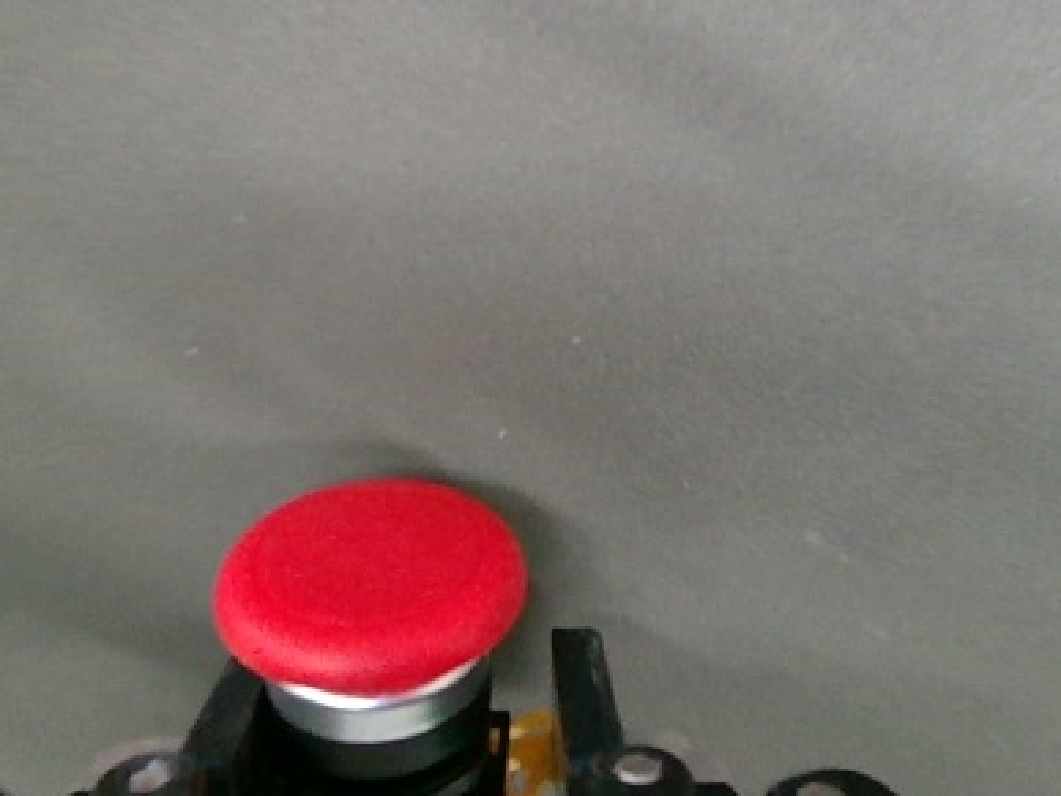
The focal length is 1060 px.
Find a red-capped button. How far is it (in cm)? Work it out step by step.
Position in the image: (367, 589)
Endpoints: (217, 588), (526, 588)
Size in the image = 526 − 217 = 309 px
Real size ≈ 3.9 cm
Depth = focal length × real size / size in the image = 1060 × 3.9 / 309 = 13.4 cm
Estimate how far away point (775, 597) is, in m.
0.16
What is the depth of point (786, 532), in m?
0.16
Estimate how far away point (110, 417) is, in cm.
16.1
